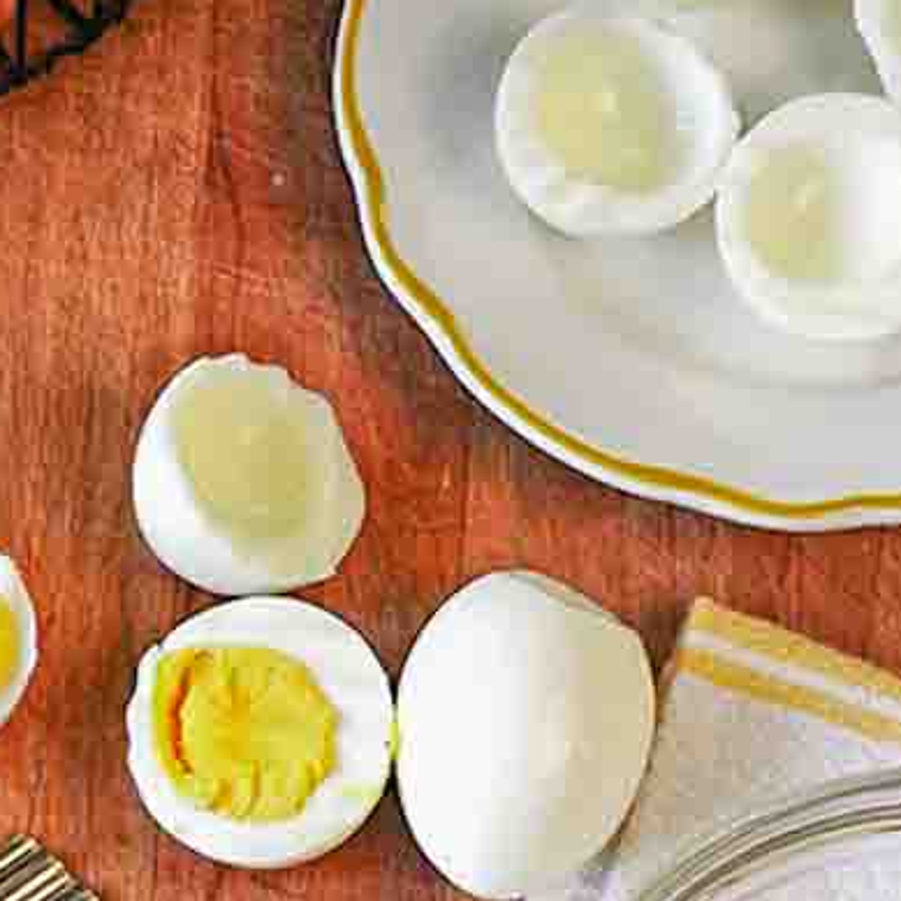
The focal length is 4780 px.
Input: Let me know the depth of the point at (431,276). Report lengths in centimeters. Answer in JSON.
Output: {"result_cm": 79.6}
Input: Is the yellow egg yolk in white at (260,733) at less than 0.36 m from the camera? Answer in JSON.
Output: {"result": false}
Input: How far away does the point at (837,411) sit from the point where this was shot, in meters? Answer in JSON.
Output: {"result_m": 0.798}
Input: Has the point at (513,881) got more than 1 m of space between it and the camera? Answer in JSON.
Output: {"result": false}
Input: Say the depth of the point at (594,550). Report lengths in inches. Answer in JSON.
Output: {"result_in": 31.5}
